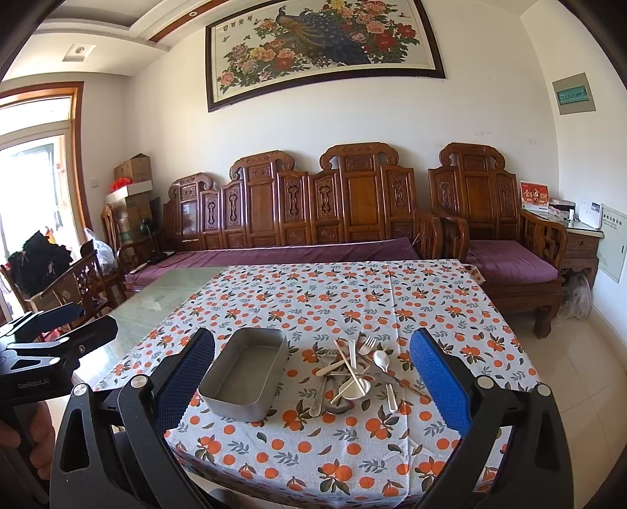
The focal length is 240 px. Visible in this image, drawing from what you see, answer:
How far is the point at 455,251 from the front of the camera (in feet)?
3.222

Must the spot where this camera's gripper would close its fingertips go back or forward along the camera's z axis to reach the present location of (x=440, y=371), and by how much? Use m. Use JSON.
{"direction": "back", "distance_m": 0.047}

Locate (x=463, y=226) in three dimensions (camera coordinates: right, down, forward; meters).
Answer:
(0.641, -0.162, 0.871)

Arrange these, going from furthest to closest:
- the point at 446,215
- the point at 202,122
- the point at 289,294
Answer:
the point at 202,122 > the point at 446,215 > the point at 289,294

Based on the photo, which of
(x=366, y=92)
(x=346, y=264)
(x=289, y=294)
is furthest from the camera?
(x=366, y=92)

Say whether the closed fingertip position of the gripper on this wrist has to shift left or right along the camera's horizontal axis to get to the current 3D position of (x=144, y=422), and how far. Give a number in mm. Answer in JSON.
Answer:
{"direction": "left", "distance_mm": 52}

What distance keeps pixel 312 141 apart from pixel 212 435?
5.461ft

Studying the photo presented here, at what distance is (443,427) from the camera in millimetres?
271

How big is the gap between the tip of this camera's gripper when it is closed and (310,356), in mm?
390

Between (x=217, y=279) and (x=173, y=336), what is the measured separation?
0.383 m

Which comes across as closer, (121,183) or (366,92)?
(366,92)

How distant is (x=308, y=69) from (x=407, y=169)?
3.254 feet

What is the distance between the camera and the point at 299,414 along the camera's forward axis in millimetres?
348

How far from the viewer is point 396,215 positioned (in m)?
1.446

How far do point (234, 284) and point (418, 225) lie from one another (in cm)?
105.4

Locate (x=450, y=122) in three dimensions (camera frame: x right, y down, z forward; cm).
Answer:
(93.5, -95.7, 122.2)

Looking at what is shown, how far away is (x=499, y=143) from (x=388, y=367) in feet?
5.710

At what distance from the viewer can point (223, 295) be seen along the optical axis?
0.802 metres

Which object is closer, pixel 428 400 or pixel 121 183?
pixel 428 400

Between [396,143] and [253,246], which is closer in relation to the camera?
[396,143]

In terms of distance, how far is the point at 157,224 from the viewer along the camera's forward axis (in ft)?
6.466

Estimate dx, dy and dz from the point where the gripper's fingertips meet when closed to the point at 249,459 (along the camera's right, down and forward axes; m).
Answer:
(-0.096, 0.257, 0.137)

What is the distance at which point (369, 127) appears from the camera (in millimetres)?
1388

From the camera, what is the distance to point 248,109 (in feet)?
4.951

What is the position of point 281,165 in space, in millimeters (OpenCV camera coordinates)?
(-211, -688, 1582)

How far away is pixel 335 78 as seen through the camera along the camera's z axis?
4.213ft

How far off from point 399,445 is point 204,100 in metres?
2.316
